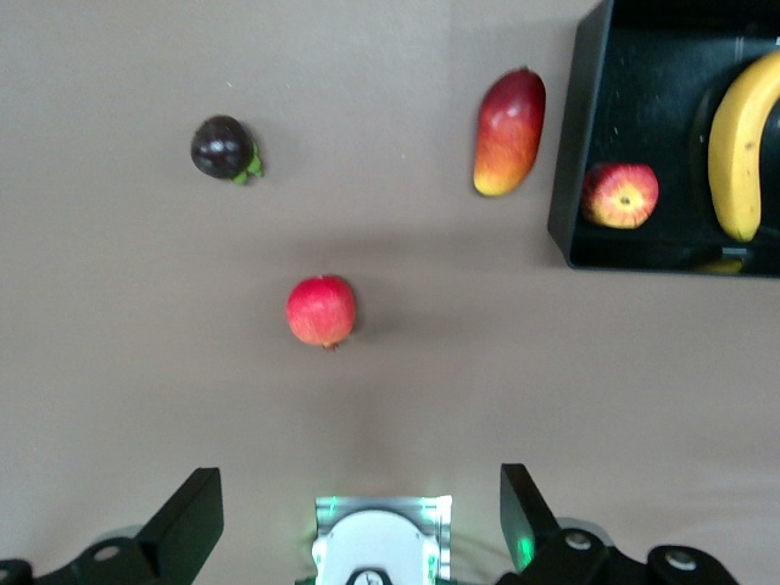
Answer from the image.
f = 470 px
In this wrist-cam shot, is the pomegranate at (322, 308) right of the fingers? no
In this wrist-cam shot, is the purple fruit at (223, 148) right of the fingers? no
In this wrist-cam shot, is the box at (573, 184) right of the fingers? yes
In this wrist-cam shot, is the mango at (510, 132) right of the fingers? yes
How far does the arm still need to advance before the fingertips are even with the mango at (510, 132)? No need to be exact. approx. 30 centimeters
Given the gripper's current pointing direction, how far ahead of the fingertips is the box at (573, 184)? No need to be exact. approx. 28 centimeters
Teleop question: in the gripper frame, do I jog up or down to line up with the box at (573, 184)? up
